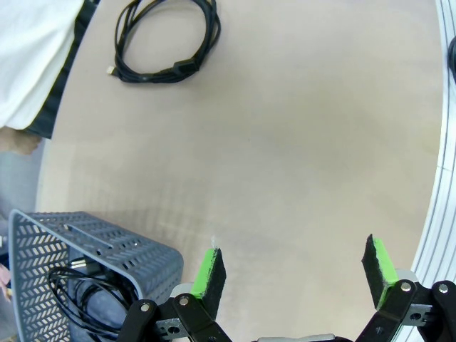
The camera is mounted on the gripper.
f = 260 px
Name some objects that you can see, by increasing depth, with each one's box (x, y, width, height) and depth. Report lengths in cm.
- gray plastic basket: [9, 210, 174, 132], 29.8 cm
- black cable: [110, 0, 111, 83], 35.6 cm
- black cable: [48, 266, 90, 76], 36.1 cm

